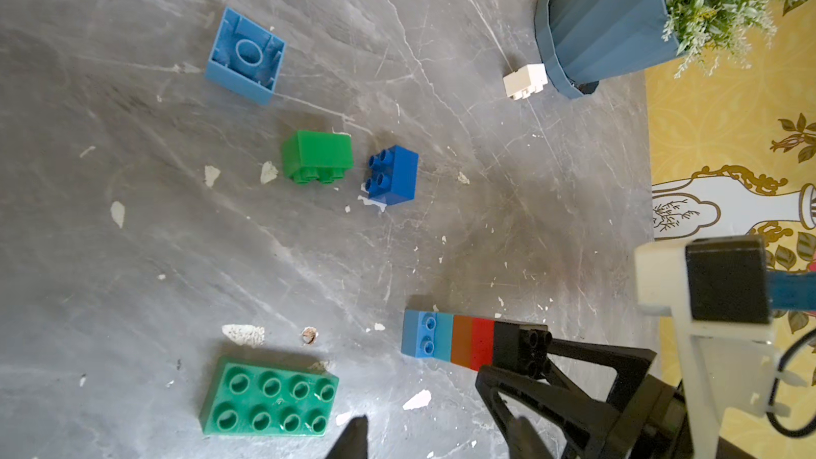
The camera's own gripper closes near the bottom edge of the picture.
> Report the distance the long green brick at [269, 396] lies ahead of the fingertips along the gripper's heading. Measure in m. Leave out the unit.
0.063
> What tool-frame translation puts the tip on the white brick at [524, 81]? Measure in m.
right 0.093, then up 0.068, then forward 0.318
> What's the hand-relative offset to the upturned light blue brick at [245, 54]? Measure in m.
left 0.103, then up 0.090, then forward 0.149
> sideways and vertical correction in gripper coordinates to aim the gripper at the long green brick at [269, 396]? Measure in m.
left 0.086, then down 0.059
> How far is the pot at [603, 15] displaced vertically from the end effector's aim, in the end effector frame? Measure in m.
up 0.126
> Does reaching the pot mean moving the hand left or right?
right
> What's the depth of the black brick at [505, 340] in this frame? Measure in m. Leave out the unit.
0.212
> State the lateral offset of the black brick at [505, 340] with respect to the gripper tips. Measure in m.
right 0.045
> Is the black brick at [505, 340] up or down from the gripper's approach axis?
down
